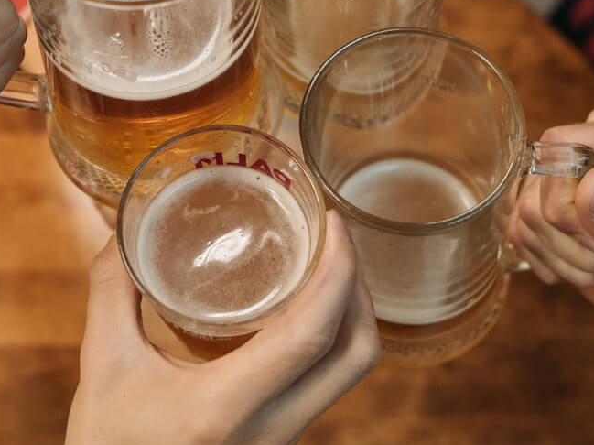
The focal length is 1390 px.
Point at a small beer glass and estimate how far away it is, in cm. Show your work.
Pixel: (221, 233)
Opposite edges: (195, 356), (243, 128)
Size in the image = sqrt((243 - 195)^2 + (356 - 128)^2) = 233 px
True size ≈ 8.1 cm
Distance = focal length * true size / size in the image = 1390 * 8.1 / 233 = 48.3 cm
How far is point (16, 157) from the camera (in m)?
0.696
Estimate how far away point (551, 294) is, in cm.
64.8
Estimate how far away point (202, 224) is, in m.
0.491
